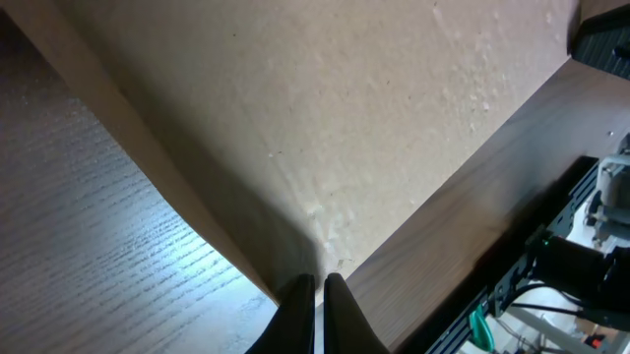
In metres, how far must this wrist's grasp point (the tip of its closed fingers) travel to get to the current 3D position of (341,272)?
0.011

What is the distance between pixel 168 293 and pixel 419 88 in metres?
0.173

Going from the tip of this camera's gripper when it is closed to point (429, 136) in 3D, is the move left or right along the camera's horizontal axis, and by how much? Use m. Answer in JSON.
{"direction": "right", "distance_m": 0.040}

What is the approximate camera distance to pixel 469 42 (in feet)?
0.369

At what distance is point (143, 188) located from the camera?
16.2cm

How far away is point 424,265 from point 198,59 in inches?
12.32

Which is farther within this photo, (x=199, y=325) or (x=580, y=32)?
(x=199, y=325)

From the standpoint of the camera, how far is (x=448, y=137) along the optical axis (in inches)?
4.53

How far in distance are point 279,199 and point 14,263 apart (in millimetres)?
140

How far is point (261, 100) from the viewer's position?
79 mm

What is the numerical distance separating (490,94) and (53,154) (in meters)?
0.185

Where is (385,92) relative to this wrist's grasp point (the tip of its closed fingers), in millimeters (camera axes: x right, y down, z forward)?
(22, -60, 2)

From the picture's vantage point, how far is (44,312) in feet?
0.501

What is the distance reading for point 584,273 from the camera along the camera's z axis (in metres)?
0.362

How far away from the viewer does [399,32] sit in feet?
0.313

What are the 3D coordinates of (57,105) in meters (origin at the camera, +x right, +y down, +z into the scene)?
(-0.111, -0.031, 0.135)

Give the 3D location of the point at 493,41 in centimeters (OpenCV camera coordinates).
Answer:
(6.7, -5.1, 12.0)

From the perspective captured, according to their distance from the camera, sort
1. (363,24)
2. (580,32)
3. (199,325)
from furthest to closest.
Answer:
(199,325) → (580,32) → (363,24)

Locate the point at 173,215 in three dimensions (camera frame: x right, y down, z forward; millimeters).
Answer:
(-79, 21, 174)

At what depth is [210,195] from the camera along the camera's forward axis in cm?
7.8

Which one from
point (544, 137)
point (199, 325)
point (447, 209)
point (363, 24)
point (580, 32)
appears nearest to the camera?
point (363, 24)

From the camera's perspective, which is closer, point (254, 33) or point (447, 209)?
point (254, 33)

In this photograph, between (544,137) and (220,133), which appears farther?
(544,137)

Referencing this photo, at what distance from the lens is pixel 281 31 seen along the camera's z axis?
0.255 ft

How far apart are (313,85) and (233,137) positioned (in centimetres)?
2.5

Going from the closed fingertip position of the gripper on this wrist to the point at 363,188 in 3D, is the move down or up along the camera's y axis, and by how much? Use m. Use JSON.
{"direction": "up", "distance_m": 0.030}

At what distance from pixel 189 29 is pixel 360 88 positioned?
0.047 metres
